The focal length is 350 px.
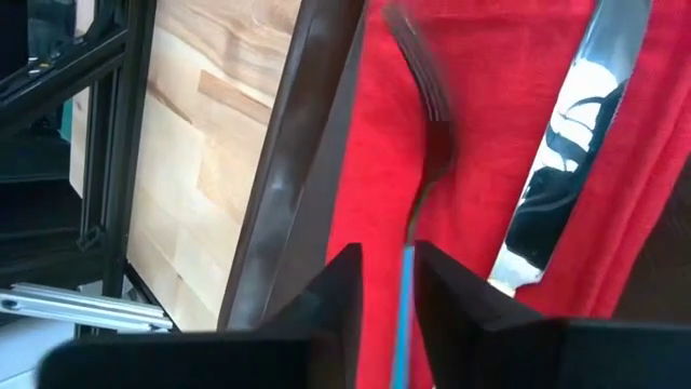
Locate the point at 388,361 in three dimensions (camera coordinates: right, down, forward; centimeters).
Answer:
(1.8, 8.1, 16.9)

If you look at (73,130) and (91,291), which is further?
(73,130)

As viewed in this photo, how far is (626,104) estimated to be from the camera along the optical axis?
0.099 metres

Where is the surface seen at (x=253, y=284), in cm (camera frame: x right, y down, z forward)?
(-6.4, 5.8, 22.6)

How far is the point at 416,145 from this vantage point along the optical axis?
0.481 ft

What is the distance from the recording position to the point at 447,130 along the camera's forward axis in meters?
0.138

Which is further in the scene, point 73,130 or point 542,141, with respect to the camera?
point 73,130

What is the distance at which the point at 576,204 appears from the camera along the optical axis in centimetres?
11.1

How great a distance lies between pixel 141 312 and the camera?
0.328 meters

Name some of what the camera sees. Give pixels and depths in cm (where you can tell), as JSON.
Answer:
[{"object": "blue fork handle", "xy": [407, 314]}, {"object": "adjacent knife", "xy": [561, 162], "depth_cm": 11.2}]

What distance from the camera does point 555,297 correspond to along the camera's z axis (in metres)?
0.119

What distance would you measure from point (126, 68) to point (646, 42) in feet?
1.130

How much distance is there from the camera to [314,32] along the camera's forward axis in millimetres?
169

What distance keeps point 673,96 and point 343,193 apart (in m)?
0.125

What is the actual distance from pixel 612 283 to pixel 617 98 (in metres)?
0.056

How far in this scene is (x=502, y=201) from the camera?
12.7cm

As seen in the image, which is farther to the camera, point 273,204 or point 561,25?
point 273,204

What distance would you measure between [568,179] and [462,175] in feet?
0.119
